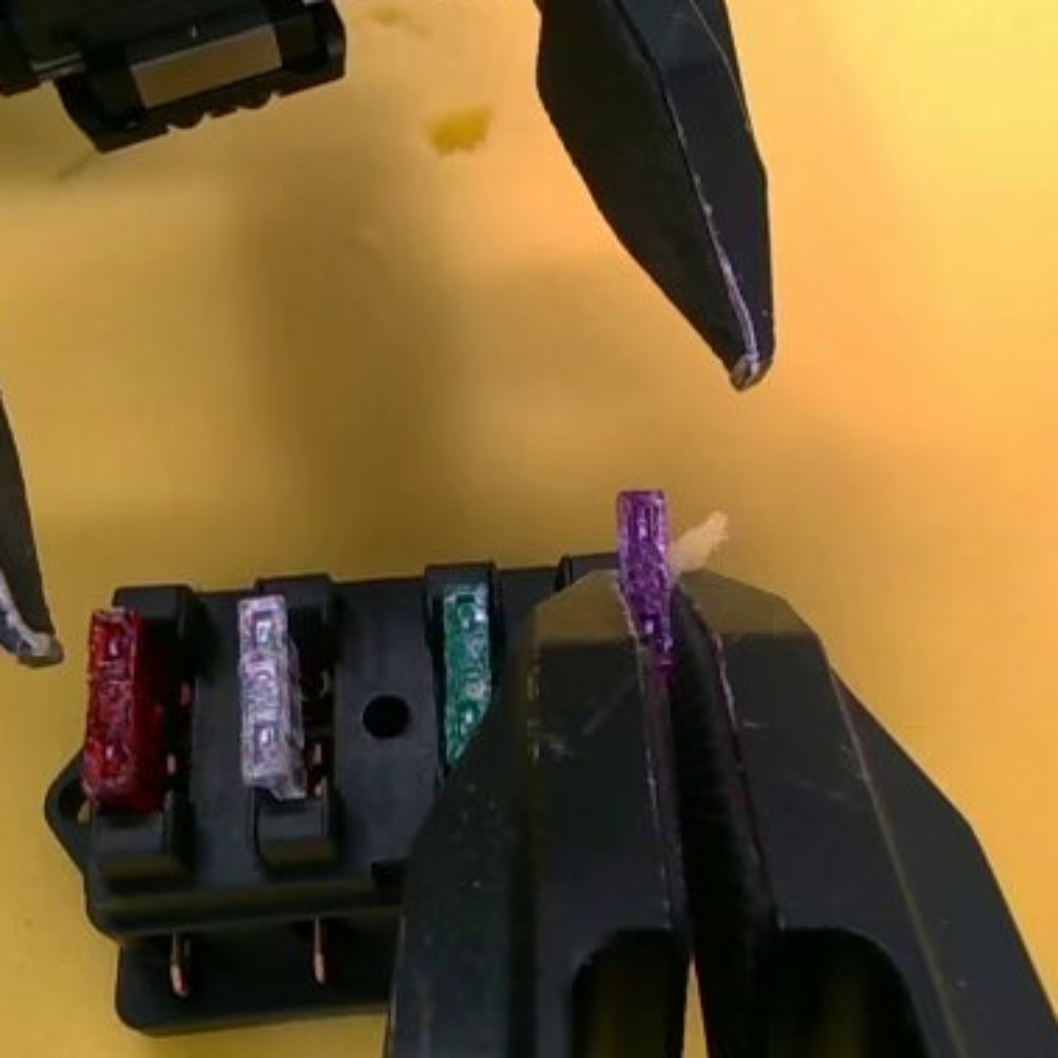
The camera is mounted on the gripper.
With the camera unmoved, the horizontal direction the red fuse at pixel x=124, y=718 must move in to be centred is right.
compared to the red fuse at pixel x=124, y=718, the purple fuse at pixel x=646, y=576 is more to the right in this shot.
compared to the green fuse at pixel x=467, y=598, the purple fuse at pixel x=646, y=576 is more to the right in this shot.
